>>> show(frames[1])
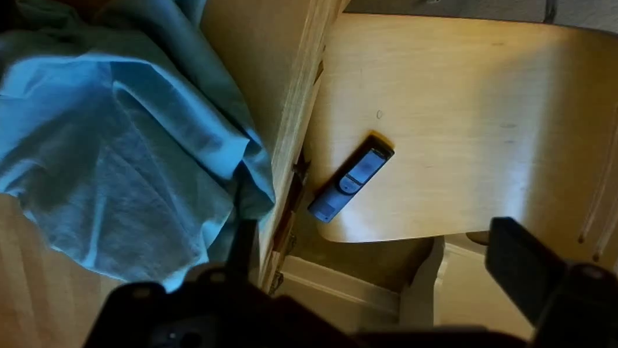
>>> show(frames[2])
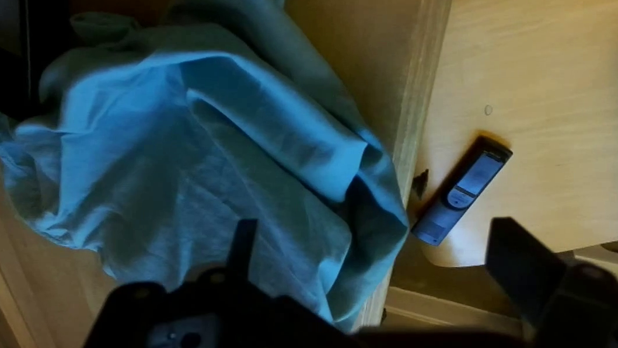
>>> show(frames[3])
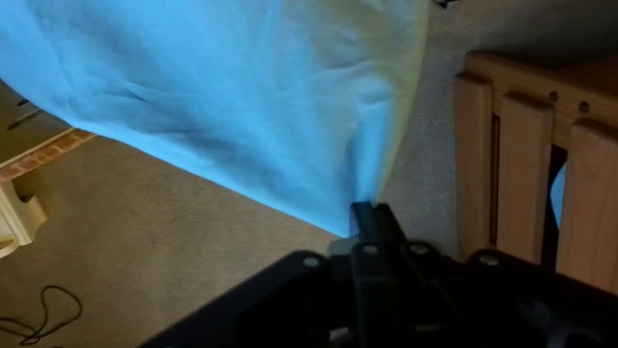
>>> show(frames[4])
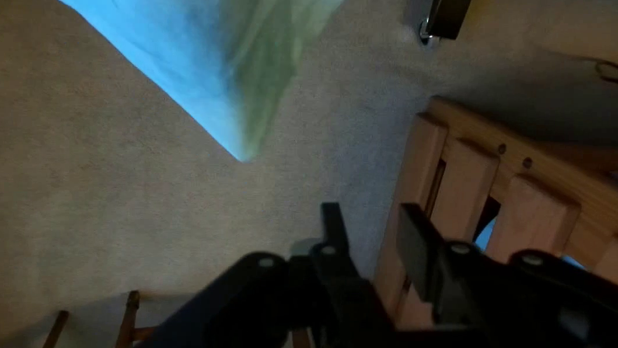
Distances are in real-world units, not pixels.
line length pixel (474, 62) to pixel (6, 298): 137.1 cm
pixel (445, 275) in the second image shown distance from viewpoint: 123.4 cm
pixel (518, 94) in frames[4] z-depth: 118.5 cm
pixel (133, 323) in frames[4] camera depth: 112.2 cm
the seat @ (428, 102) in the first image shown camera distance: 68.5 cm
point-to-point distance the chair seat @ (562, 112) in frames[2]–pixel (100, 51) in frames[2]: 56.3 cm
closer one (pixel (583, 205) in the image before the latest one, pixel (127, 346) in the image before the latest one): pixel (583, 205) in the image before the latest one
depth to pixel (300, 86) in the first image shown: 34.3 cm
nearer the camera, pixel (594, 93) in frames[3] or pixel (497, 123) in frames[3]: pixel (594, 93) in frames[3]
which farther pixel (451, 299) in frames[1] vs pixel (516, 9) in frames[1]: pixel (451, 299) in frames[1]
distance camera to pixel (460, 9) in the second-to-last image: 106.8 cm
